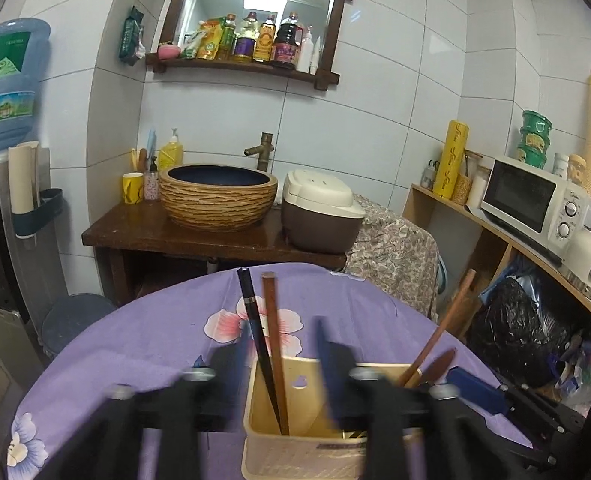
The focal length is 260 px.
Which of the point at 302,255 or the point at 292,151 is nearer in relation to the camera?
the point at 302,255

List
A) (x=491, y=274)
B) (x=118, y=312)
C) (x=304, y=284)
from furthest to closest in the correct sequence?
(x=491, y=274) > (x=304, y=284) > (x=118, y=312)

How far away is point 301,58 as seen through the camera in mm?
825

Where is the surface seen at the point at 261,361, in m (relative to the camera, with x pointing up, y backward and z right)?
(-0.084, -0.169, -0.023)

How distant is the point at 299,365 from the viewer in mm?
190

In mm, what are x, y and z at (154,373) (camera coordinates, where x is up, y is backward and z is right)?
(-175, -281, -186)

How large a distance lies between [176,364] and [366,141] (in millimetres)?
1113

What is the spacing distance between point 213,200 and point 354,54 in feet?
2.92

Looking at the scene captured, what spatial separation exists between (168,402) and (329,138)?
44.63 inches

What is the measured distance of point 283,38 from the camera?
762mm

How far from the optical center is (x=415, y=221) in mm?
1299

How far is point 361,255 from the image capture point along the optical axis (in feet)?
2.60

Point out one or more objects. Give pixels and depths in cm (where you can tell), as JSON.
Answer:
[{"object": "long brown stick", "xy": [449, 317], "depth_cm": 18.8}, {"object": "woven basin", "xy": [218, 202], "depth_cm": 65.9}, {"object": "microwave", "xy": [535, 193]}, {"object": "cream plastic utensil holder", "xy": [304, 454], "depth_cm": 14.0}, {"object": "brown wooden spoon", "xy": [432, 369], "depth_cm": 16.6}, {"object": "brown chopstick", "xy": [276, 347]}]

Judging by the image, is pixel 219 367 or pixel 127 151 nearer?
pixel 219 367

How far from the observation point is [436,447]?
1.95 inches

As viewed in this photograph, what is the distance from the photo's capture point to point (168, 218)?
2.513 feet

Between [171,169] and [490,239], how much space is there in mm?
1278

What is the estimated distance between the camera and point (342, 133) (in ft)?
3.50
